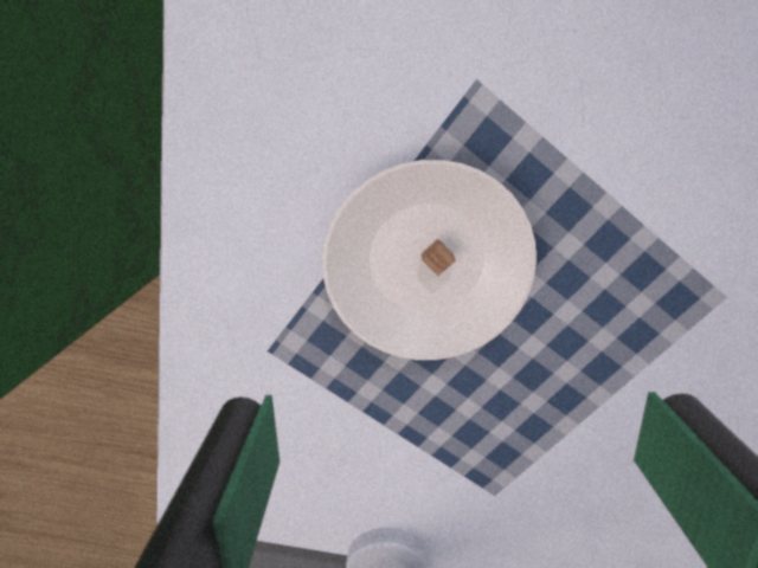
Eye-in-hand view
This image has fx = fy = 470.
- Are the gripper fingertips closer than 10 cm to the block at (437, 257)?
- nope
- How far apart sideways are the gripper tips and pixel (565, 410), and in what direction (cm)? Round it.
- It comes to 16 cm to the right.
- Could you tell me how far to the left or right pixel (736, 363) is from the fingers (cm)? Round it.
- It comes to 30 cm to the right.
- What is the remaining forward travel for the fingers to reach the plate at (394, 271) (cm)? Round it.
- About 29 cm, forward only.
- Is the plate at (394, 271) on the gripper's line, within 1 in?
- nope
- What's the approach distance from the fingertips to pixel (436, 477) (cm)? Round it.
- 30 cm more.
